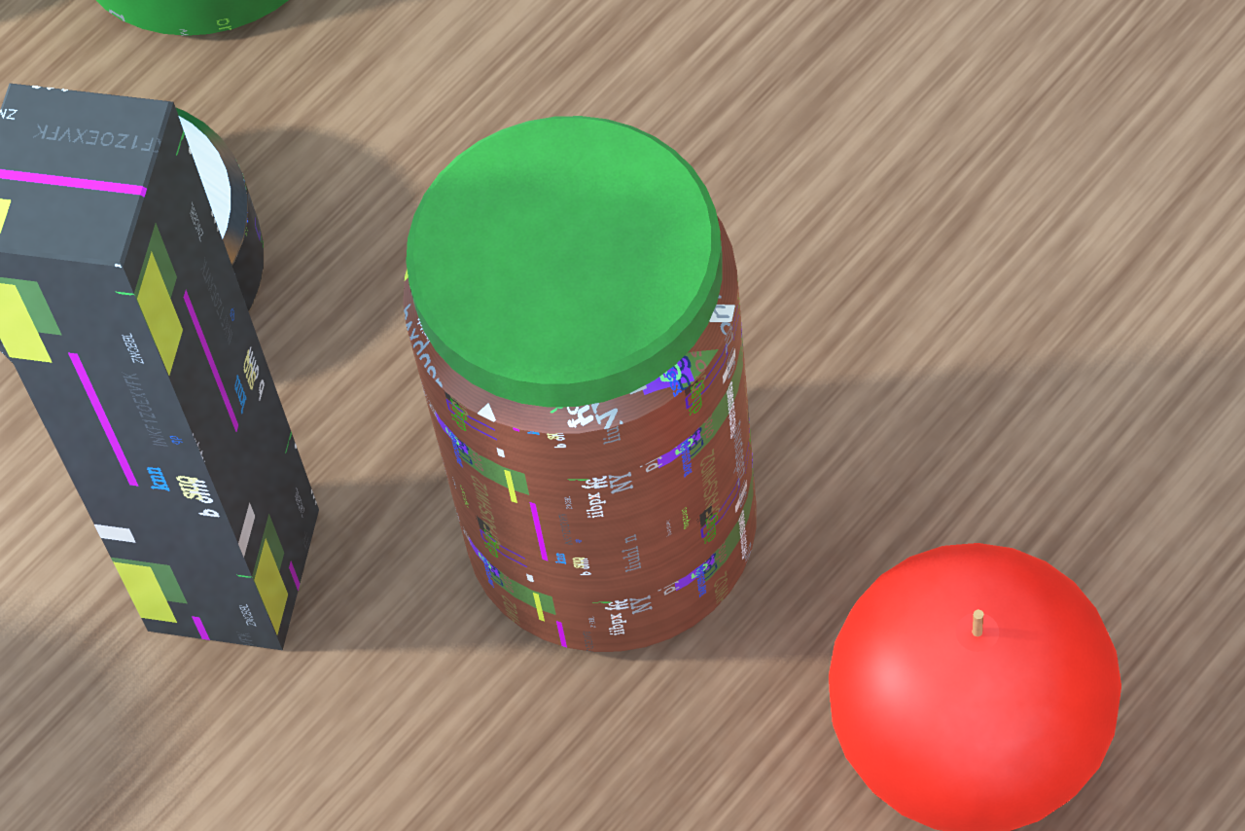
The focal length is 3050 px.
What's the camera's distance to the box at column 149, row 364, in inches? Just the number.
27.5

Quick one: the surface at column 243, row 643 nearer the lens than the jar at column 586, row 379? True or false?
False.

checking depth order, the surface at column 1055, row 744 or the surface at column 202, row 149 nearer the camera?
surface at column 1055, row 744

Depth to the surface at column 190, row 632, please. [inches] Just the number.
32.9

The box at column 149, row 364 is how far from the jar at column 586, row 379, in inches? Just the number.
3.9

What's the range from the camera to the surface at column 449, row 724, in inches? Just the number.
32.3

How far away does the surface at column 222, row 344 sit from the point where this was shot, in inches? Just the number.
29.2

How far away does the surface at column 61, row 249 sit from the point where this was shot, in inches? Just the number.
26.1

